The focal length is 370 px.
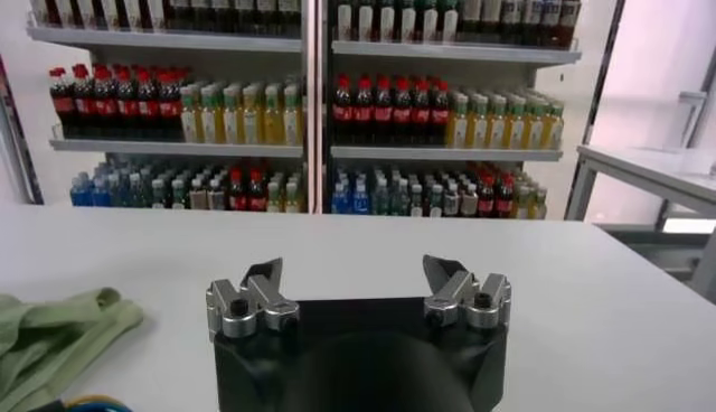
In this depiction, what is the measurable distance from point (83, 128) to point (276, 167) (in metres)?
0.70

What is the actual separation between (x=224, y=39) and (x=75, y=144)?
0.66 m

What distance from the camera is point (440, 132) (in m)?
1.39

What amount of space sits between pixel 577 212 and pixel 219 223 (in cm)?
121.7

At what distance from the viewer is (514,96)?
1368 millimetres

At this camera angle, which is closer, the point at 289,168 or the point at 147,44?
the point at 147,44

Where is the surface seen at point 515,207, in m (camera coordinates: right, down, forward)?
(0.603, -0.011, 1.462)

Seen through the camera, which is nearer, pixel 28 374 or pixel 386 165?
pixel 28 374

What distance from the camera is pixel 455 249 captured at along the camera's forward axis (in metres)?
0.50

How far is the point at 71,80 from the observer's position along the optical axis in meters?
1.29

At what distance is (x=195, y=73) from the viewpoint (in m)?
1.54

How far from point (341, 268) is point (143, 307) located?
0.20 meters

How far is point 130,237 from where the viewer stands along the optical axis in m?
0.48

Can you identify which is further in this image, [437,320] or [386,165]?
[386,165]

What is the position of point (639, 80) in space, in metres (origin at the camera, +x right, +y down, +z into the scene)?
(1.461, -0.687, 1.939)

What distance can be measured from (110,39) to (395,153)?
3.360 ft

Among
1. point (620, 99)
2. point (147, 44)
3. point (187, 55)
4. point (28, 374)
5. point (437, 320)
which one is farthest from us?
point (620, 99)

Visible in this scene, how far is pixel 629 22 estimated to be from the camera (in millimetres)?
1834

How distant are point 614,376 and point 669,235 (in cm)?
251.7

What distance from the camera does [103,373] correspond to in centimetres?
27.7

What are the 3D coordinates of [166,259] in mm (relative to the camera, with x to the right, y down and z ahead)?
(-232, 57, 436)

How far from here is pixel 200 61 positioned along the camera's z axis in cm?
152.7

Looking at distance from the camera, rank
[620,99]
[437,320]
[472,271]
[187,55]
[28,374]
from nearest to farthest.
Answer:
[437,320] → [28,374] → [472,271] → [187,55] → [620,99]
